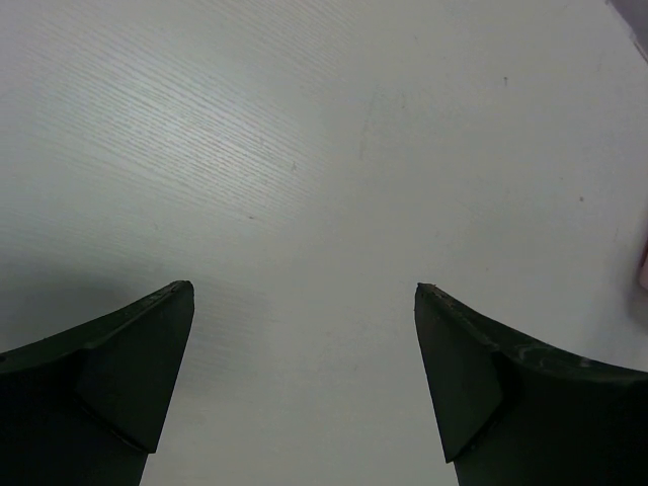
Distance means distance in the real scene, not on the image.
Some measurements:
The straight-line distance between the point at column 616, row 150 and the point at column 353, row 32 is 42.8 centimeters.
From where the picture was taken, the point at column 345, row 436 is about 37.3 centimeters away.
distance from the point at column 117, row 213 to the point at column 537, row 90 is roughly 43.8 centimeters
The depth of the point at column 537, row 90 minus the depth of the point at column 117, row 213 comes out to 17.8 centimeters.
